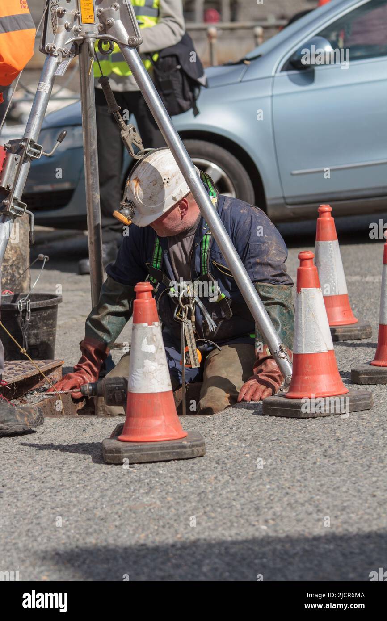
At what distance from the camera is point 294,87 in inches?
581

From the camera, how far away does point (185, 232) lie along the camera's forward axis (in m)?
8.00

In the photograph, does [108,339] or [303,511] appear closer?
[303,511]

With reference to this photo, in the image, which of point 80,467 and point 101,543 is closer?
point 101,543

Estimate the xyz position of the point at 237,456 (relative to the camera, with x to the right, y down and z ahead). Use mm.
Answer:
(158, 524, 6254)

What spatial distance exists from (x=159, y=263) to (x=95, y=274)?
0.59 m

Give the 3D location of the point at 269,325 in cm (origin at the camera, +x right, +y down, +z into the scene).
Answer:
(31, 6, 717)

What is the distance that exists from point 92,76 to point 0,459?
7.56 ft

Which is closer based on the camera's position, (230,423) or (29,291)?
(230,423)

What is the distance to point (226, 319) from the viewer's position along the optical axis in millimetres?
8250

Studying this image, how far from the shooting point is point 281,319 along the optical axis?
7723 millimetres

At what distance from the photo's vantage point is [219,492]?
5.63m

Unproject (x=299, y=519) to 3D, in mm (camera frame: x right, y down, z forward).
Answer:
(316, 622, 5191)

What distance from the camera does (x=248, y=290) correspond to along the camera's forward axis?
23.2ft

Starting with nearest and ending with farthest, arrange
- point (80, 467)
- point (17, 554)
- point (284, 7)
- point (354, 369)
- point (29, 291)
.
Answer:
1. point (17, 554)
2. point (80, 467)
3. point (354, 369)
4. point (29, 291)
5. point (284, 7)

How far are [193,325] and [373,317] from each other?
127 inches

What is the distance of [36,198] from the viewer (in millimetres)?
15828

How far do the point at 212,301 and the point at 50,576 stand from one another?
11.2ft

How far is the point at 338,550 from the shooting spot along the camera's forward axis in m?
4.81

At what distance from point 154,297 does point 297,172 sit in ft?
21.3

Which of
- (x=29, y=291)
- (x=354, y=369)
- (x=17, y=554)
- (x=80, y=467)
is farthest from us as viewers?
(x=29, y=291)

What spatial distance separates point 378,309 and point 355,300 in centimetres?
54

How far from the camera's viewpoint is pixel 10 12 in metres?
6.56
